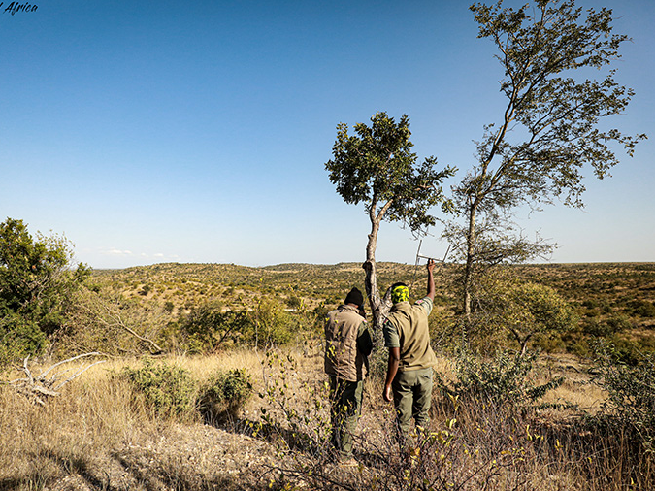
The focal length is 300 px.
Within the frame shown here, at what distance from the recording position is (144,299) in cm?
2584

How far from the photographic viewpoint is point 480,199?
857cm

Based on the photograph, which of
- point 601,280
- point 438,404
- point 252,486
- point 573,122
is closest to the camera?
point 252,486

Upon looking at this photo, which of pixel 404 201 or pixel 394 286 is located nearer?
pixel 394 286

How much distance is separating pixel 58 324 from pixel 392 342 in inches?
509

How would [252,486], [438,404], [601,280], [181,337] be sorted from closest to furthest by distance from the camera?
[252,486] → [438,404] → [181,337] → [601,280]

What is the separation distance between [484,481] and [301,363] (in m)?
7.55

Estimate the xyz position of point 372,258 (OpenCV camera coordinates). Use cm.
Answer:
(109, 35, 761)

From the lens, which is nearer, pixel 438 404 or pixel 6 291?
pixel 438 404

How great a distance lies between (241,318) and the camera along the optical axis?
11.7 m

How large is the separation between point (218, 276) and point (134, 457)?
4968 centimetres

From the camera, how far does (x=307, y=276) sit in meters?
66.3

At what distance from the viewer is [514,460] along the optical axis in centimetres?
198

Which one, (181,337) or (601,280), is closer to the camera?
(181,337)

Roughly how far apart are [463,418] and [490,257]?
477 cm

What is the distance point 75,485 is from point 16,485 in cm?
59

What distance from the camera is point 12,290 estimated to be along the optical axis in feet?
32.9

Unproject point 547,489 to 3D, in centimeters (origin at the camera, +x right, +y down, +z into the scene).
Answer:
(185, 207, 262)

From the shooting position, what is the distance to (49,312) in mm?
10353

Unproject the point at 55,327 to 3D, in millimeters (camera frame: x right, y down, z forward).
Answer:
(-10240, 3104, 10654)

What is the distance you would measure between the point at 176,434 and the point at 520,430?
179 inches

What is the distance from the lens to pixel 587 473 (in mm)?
3444

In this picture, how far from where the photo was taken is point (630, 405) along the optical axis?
4059mm
